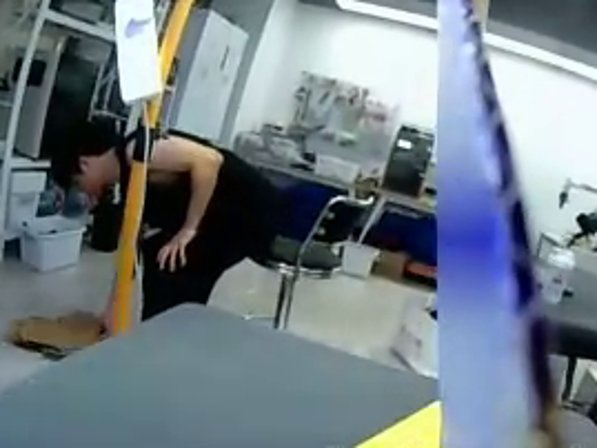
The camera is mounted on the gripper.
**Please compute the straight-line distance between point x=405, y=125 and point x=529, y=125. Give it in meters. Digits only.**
1.324

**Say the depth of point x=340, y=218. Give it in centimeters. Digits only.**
154.8

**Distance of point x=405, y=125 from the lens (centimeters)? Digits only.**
441.0

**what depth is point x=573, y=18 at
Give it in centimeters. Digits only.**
377.4

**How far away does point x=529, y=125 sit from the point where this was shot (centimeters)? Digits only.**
433.4

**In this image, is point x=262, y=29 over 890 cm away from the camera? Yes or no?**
no

